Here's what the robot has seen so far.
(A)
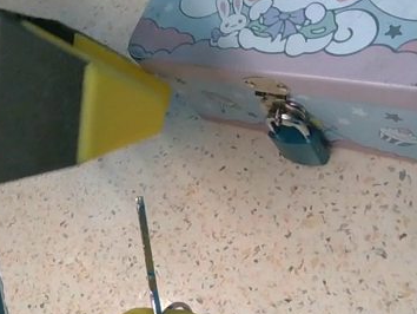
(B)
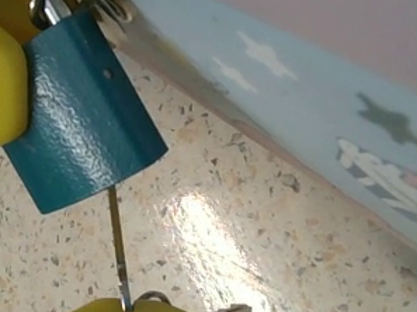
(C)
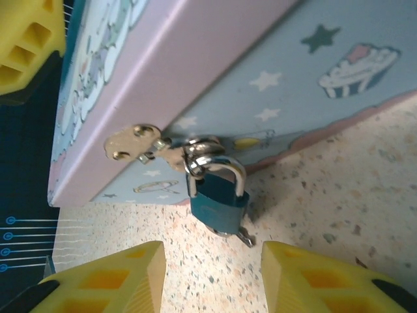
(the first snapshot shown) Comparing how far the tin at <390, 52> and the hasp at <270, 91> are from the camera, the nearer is the tin.
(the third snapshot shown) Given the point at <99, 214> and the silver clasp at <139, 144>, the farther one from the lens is the point at <99, 214>.
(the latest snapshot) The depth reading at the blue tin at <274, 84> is 0.058 meters.
